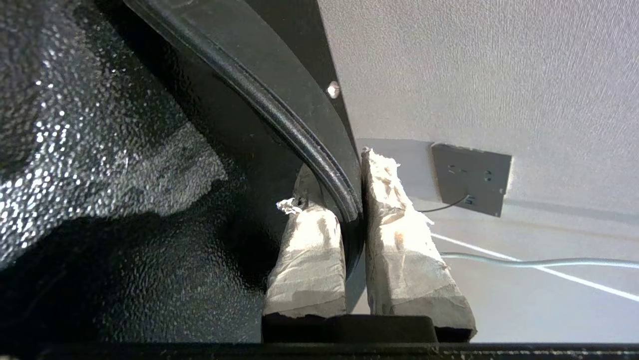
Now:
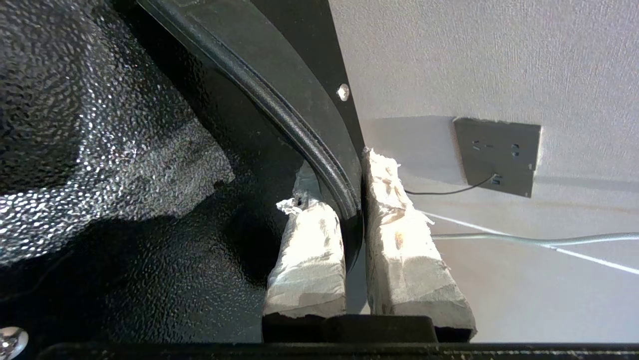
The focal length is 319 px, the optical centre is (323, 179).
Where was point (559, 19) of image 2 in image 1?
[532, 67]
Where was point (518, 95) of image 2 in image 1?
[493, 128]
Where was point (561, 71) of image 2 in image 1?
[532, 111]
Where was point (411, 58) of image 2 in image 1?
[393, 88]
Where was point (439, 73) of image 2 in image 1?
[419, 103]
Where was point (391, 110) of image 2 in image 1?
[371, 132]
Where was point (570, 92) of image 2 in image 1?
[539, 130]
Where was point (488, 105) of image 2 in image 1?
[465, 135]
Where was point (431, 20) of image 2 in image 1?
[414, 56]
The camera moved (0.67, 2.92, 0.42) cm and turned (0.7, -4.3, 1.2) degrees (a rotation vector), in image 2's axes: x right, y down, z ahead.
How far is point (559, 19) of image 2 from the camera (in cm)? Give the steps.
Match in image 1: (532, 67)
Lens distortion: small
Without the rotation = (532, 67) rotated by (-0.7, 4.3, -1.2) degrees = (564, 61)
Shift in y = 61 - 19 = 42 px
Pixels from centre = 61 - 179 = -118 px
Depth = (focal length × move down - pixels from centre × move ahead) / shift = (319 × 2.92 - (-118) × 0.42) / 42 = (931.48 - (-49.56)) / 42 = 981.04 / 42 = 23.4 cm
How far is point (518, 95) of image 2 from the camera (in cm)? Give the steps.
Match in image 1: (493, 128)
Lens distortion: small
Without the rotation = (493, 128) rotated by (-0.7, 4.3, -1.2) degrees = (524, 126)
Shift in y = 126 - 95 = 31 px
Pixels from centre = 126 - 179 = -53 px
Depth = (focal length × move down - pixels from centre × move ahead) / shift = (319 × 2.92 - (-53) × 0.42) / 31 = (931.48 - (-22.26)) / 31 = 953.74 / 31 = 30.8 cm
